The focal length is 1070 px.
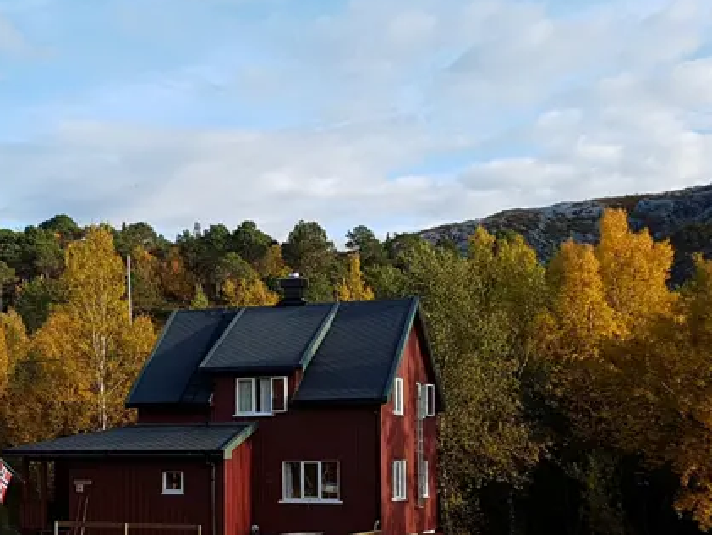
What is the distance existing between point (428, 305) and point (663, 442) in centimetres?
1093

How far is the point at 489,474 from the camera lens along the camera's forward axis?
44.2m

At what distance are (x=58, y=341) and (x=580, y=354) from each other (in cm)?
2828

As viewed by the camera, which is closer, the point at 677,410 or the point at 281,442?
the point at 281,442

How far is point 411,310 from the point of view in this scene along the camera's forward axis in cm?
3766

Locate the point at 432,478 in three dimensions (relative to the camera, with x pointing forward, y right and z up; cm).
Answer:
(4032, 280, -789)

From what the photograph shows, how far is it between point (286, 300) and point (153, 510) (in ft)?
35.7

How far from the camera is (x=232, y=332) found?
3802 centimetres

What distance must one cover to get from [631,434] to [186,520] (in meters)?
20.8

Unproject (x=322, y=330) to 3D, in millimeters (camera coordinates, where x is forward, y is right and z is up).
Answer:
(36901, -1189, -2201)

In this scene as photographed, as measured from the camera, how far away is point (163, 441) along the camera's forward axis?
33.4 metres

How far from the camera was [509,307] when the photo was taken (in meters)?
58.1

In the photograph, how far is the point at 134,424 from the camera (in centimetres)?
3709

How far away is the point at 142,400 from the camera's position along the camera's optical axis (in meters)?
36.8

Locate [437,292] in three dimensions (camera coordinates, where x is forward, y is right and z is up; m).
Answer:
(47.71, 3.39, -1.16)

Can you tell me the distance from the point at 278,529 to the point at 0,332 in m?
37.7

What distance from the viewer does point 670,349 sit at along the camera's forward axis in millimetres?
43109

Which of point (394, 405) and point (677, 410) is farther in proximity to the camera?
point (677, 410)

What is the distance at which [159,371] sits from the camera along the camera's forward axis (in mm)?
37972

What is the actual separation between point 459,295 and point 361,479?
14602mm
